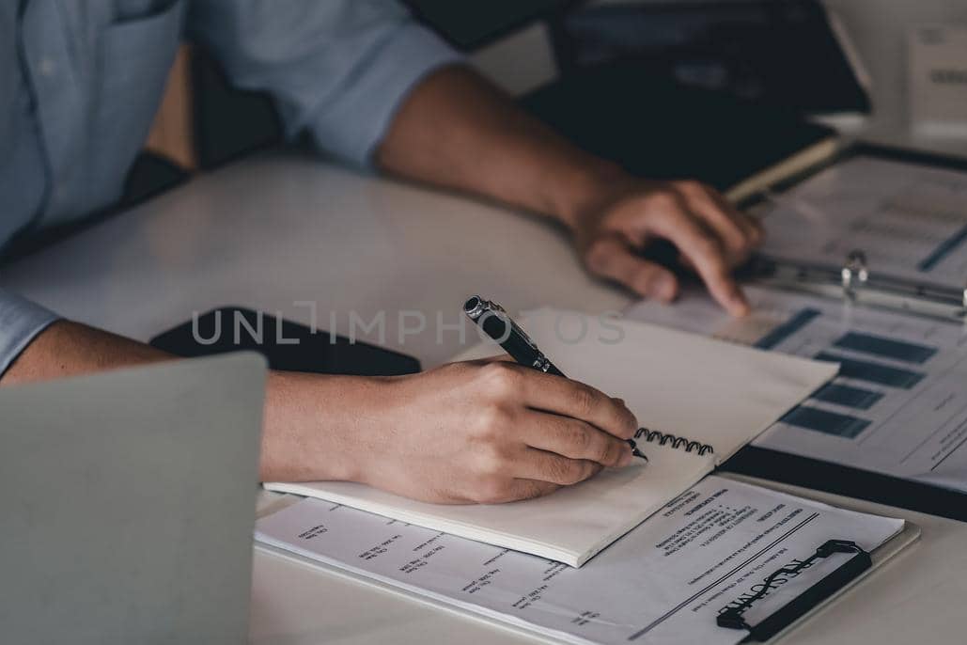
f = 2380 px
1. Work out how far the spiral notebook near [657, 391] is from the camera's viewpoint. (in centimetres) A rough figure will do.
~122 cm.
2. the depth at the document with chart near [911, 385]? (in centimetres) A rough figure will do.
~123 cm.
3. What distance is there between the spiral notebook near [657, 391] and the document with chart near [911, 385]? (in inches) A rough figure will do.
~5 in.
